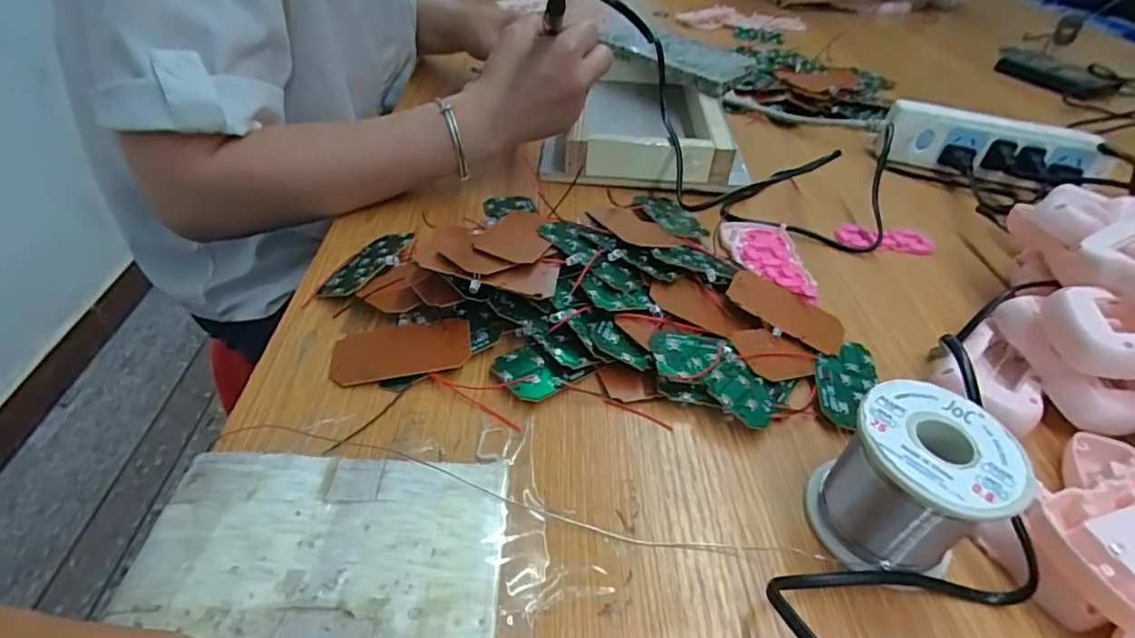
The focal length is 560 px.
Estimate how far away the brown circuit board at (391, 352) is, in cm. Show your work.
Edge pixels: (330, 363), (470, 339)
Real size ~ 7.8 cm
Size in pixels = sqrt((470 - 330)**2 + (363 - 339)**2) = 142 px
Distance = focal length * real size / size in pixels = 560 * 7.8 / 142 = 30.8 cm
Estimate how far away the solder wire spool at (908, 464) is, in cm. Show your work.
Edge pixels: (837, 558), (986, 410)
Real size ~ 9.0 cm
Size in pixels = sqrt((986 - 837)**2 + (558 - 410)**2) = 210 px
Distance = focal length * real size / size in pixels = 560 * 9.0 / 210 = 24.0 cm
